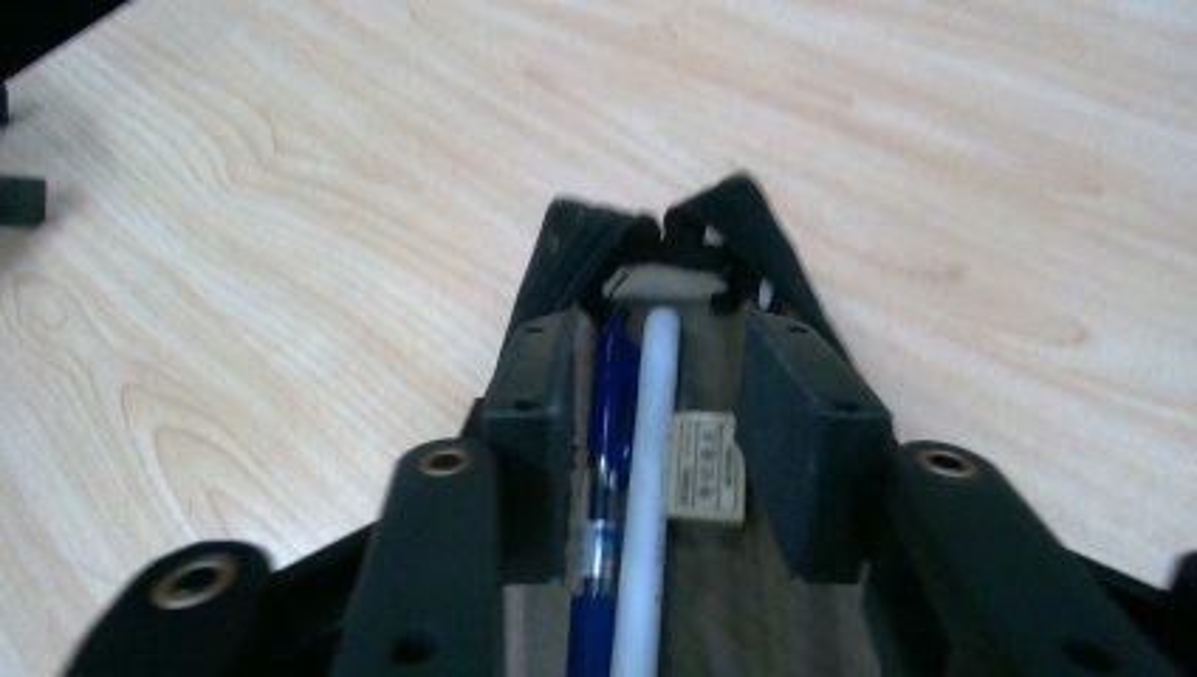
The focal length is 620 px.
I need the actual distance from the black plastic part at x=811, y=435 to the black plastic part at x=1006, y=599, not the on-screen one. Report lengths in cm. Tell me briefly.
~3.6 cm

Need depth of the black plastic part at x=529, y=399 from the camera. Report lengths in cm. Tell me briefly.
Somewhere near 10.2 cm.

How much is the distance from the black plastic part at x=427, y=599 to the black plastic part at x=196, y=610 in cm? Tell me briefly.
Around 2.6 cm, point to point.

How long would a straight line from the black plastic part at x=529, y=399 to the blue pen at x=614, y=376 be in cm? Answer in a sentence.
That's roughly 10.4 cm.

